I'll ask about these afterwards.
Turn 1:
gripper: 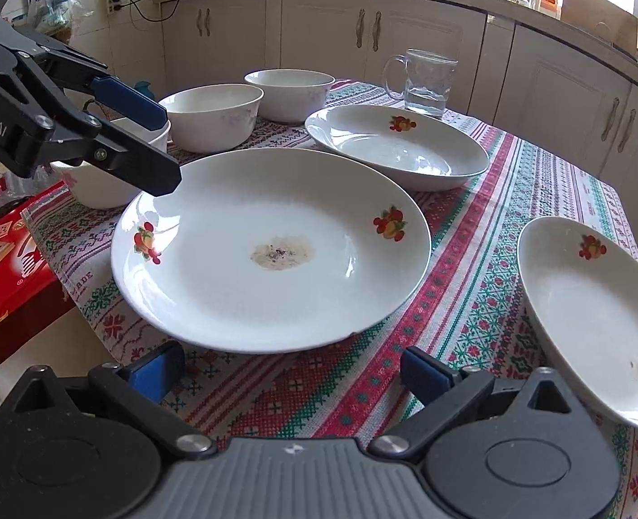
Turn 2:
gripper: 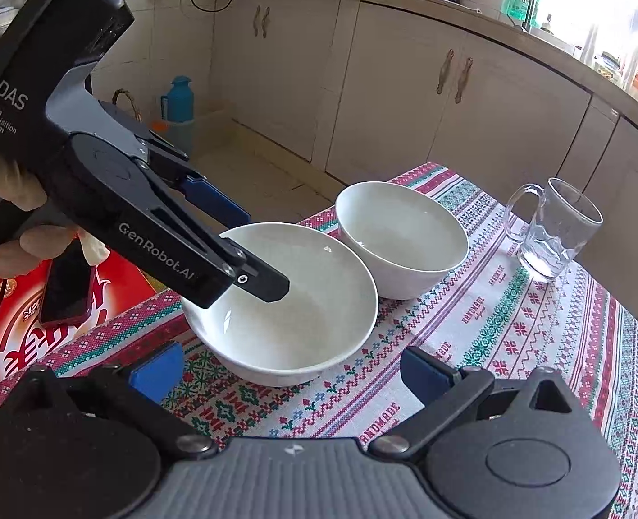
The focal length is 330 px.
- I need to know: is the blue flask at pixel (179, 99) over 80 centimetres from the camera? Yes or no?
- Yes.
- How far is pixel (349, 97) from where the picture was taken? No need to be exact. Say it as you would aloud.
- One hundred six centimetres.
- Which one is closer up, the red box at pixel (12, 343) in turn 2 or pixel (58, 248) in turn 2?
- Pixel (58, 248) in turn 2.
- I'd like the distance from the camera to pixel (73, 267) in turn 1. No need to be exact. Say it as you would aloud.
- Nineteen centimetres.
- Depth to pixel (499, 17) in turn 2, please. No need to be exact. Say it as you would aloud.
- Ninety centimetres.
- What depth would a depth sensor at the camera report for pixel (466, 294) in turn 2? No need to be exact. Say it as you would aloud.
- Twenty-nine centimetres.
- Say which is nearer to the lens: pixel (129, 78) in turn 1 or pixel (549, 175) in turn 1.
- Pixel (549, 175) in turn 1.
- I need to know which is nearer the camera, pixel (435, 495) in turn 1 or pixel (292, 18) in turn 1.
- Pixel (435, 495) in turn 1.
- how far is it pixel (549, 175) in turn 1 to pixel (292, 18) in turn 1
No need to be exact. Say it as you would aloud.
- One hundred ten centimetres.
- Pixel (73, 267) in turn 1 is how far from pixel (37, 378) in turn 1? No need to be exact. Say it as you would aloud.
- Sixteen centimetres.
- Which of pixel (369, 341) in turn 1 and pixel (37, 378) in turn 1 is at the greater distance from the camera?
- Pixel (369, 341) in turn 1.
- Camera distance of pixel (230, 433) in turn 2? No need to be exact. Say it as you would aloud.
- Seventeen centimetres.
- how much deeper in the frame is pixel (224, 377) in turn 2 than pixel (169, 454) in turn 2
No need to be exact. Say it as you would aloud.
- Fourteen centimetres.
